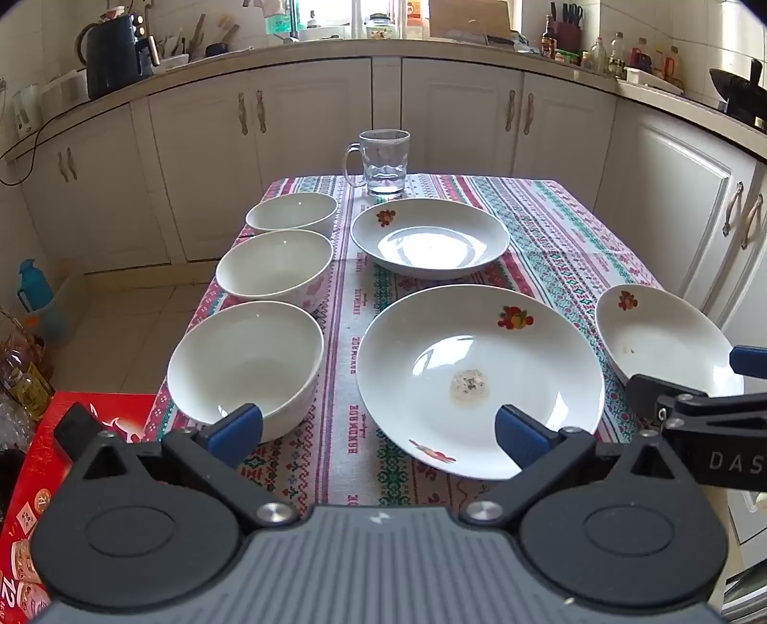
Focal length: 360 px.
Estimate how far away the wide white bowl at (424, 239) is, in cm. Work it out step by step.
Actual size: about 17.7 cm
Edge pixels: (351, 236), (509, 242)
Apparent size = sqrt((509 - 351)^2 + (242 - 236)^2) = 158 px
Distance = focal length * actual size / apparent size = 360 * 17.7 / 158 = 40.3 cm
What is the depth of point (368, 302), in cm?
35.0
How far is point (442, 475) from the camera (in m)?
0.214
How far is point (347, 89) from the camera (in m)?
0.897
